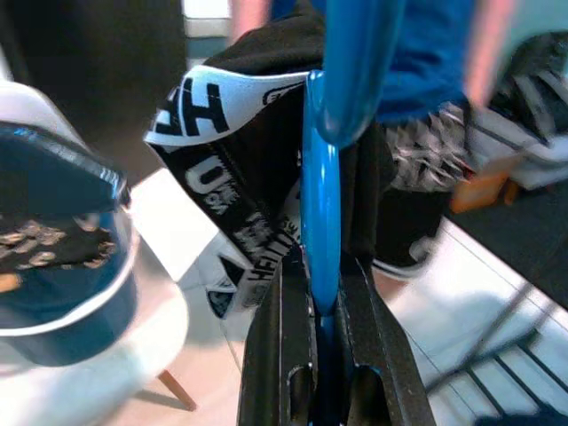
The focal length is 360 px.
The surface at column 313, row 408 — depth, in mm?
70mm
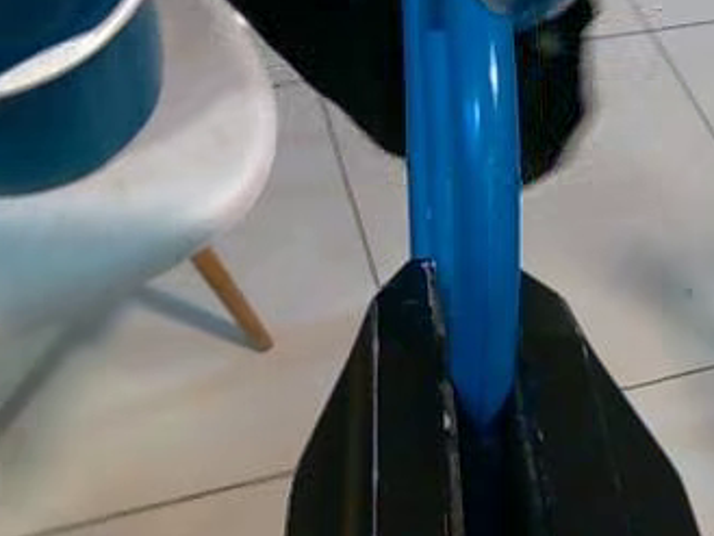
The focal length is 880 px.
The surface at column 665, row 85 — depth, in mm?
1185mm
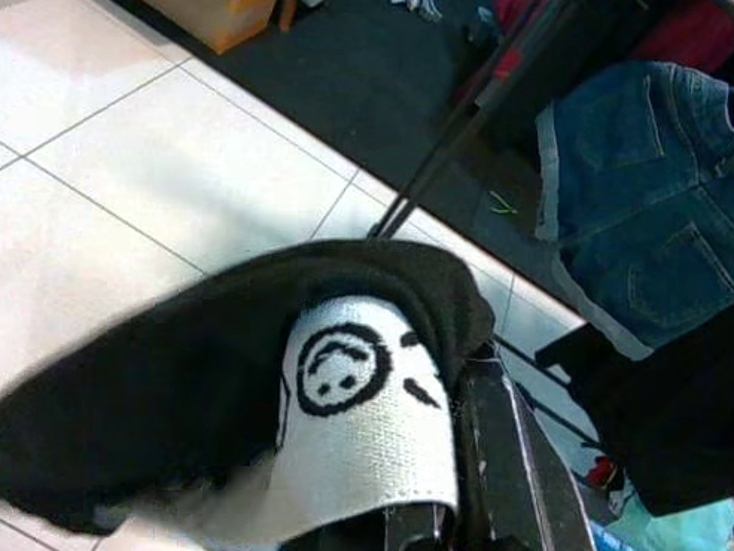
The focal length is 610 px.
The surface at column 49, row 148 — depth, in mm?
1098mm
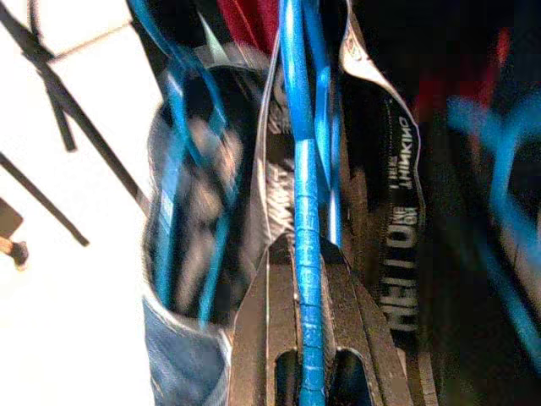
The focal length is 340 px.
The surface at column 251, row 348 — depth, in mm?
67mm
